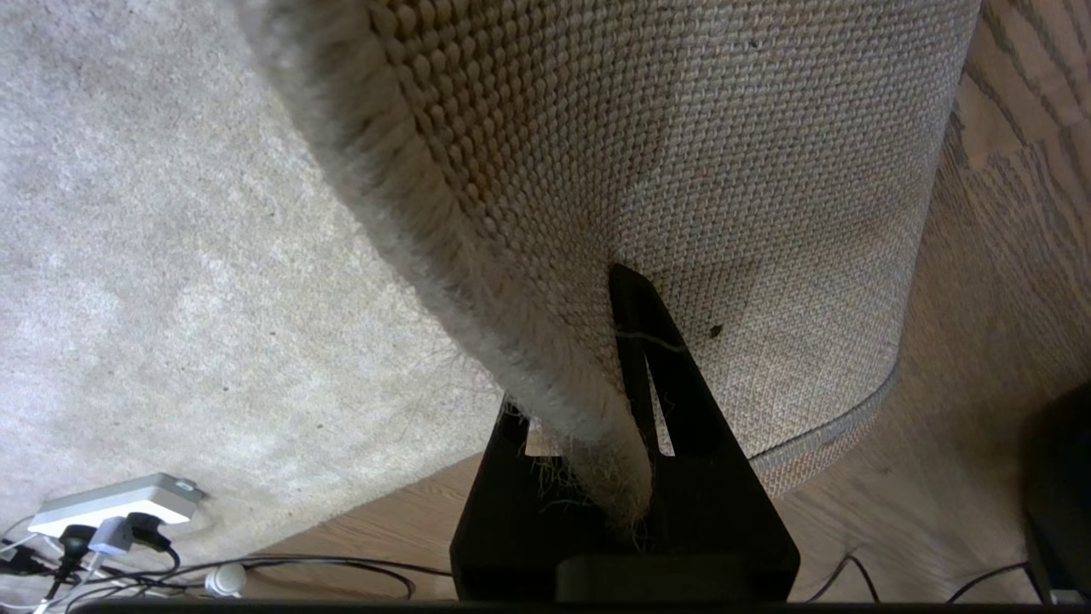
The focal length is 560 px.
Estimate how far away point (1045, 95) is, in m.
0.274
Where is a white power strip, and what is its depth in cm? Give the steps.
Location: (160, 495)
Edges: (37, 513), (202, 494)
Size in pixels = √((202 - 37)² + (513 - 494)²) = 166 px
Actual size ≈ 17.8 cm
Distance from the camera = focal length × actual size / size in pixels = 560 × 17.8 / 166 = 60.0 cm
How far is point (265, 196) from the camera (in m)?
0.305
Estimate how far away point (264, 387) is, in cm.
44.6
